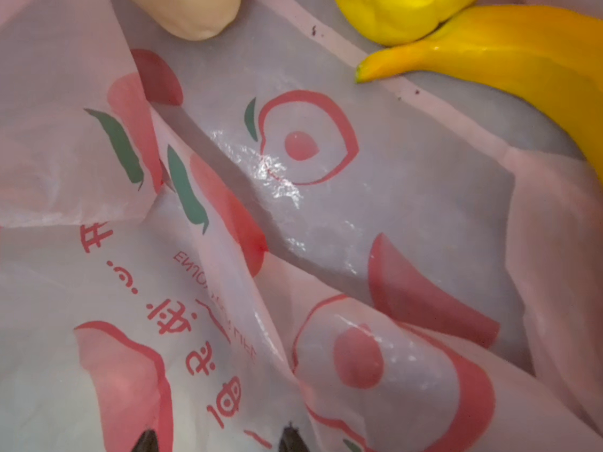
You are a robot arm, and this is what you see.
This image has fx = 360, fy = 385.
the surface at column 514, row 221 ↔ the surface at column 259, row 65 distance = 13.5 cm
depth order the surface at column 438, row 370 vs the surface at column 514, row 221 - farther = The surface at column 514, row 221
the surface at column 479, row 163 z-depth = 18.8 cm
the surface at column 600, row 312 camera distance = 17.9 cm
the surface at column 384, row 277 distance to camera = 17.5 cm
